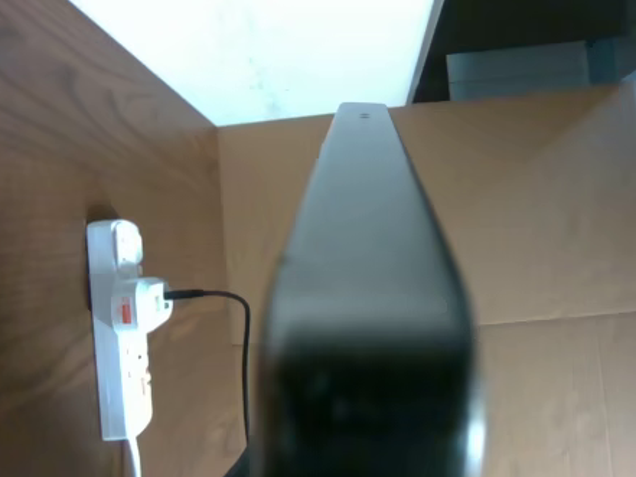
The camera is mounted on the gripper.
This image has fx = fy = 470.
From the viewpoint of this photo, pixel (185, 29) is 52.9 centimetres away.
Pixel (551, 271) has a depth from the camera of 79.6 centimetres.
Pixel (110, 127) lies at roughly 50.5 centimetres from the camera.
